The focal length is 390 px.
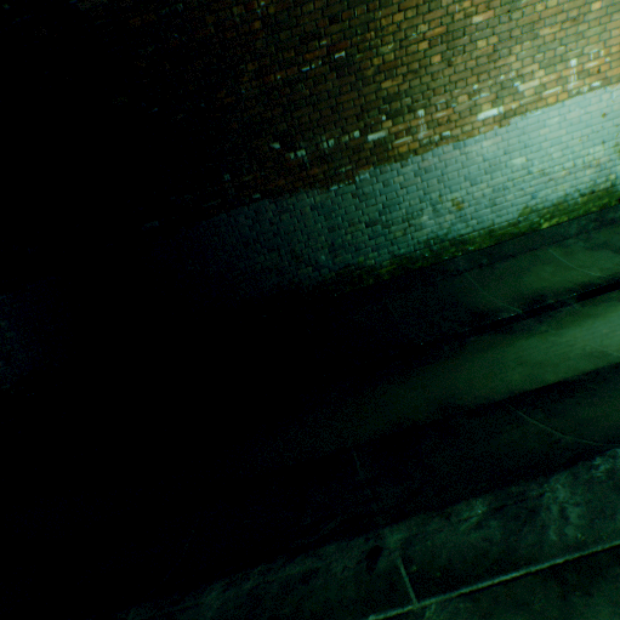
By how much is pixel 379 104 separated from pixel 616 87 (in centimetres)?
343

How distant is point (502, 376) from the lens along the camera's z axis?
3690 mm

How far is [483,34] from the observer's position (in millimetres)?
5365

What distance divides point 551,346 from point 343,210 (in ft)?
10.6

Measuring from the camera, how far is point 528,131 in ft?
19.1

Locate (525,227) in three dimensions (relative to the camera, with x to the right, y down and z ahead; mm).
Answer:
(3293, -1232, 6112)

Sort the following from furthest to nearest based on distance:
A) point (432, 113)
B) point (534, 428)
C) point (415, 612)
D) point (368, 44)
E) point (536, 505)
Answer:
point (432, 113) → point (368, 44) → point (534, 428) → point (536, 505) → point (415, 612)

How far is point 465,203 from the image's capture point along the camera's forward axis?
595 cm

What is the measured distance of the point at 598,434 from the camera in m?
2.24

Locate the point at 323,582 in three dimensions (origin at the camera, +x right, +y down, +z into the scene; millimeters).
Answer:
(58, 1167, 1576)

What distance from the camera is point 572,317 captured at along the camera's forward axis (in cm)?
449

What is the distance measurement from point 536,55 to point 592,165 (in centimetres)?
178

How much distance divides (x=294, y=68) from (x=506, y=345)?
13.9 ft

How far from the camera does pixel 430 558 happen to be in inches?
61.0

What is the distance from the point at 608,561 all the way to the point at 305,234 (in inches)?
197

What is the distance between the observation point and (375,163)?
569 centimetres

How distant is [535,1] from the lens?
5.30 meters

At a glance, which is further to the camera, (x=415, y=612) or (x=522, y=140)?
(x=522, y=140)

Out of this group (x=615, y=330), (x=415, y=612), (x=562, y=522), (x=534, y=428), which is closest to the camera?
(x=415, y=612)

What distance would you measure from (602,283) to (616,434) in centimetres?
345

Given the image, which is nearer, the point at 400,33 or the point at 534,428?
the point at 534,428

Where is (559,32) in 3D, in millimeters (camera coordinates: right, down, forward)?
(3314, -3659, 5520)

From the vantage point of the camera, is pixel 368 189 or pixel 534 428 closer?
pixel 534 428
